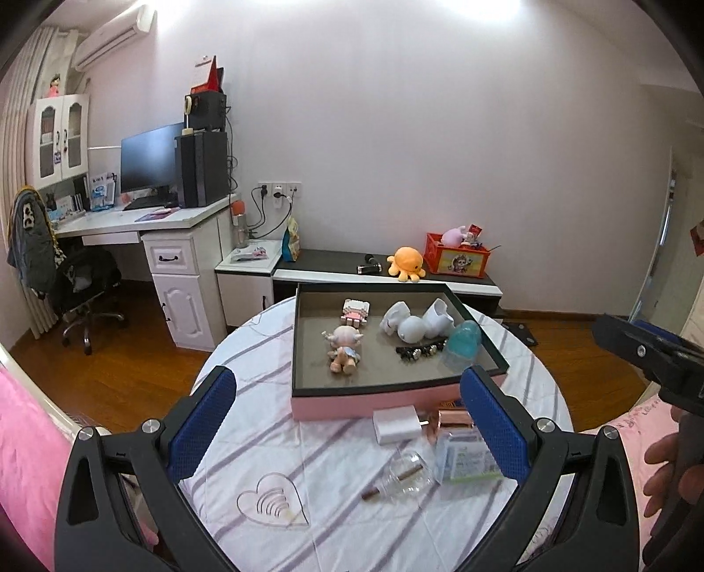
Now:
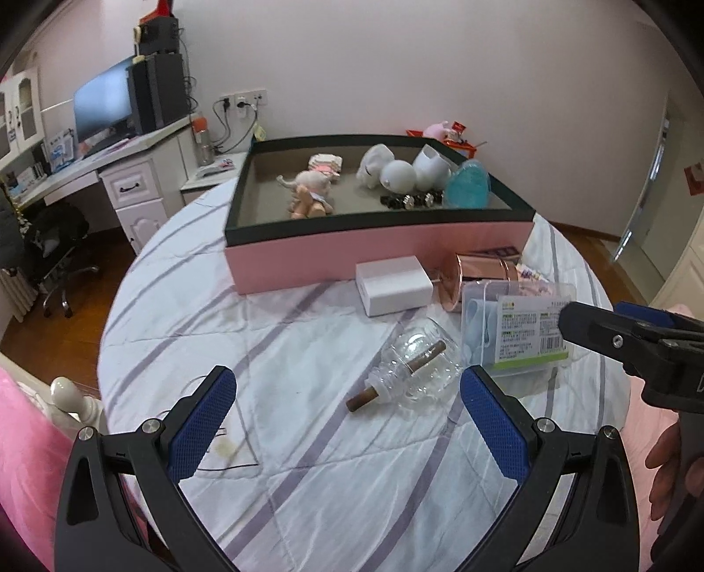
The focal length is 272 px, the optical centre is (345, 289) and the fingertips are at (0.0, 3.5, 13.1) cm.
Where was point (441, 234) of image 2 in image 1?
[433, 392]
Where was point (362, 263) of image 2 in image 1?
[377, 410]
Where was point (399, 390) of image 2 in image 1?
[391, 490]
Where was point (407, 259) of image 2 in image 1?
[407, 409]
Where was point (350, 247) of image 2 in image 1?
[370, 401]
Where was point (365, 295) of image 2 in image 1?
[378, 431]
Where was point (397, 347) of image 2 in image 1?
[393, 467]
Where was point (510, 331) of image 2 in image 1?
[462, 463]
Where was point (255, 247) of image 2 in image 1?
[311, 399]
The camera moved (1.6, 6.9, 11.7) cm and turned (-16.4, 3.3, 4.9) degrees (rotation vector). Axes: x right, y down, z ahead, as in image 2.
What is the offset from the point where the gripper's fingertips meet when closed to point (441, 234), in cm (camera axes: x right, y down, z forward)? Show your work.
Match in image 1: (433, 392)
Lens distortion: too large to triangulate
Depth by eye ≈ 20.6 cm
Right of the camera ≈ 7.8 cm
Down from the camera ≈ -4.5 cm
From the fingertips = (right, down, depth) - fingertips = (7.8, -4.5, 20.6) - (0.0, 3.5, 13.1) = (7.8, -8.0, 7.5) cm
If I closed now, would that point be between the fingertips? no
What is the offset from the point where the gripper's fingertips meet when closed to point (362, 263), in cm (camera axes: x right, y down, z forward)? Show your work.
Match in image 1: (377, 410)
Lens distortion: too large to triangulate
Depth by eye ≈ 20.7 cm
Right of the camera = (x - centre x) * depth / focal length = (362 - 345) * 20.7 / 272 = 1.3 cm
Down from the camera = (y - centre y) * depth / focal length = (263 - 289) * 20.7 / 272 = -2.0 cm
From the fingertips = (right, down, depth) - fingertips = (1.3, -2.0, 20.7) - (0.0, 3.5, 13.1) = (1.3, -5.5, 7.6) cm
If I closed now, would that point be between the fingertips? no
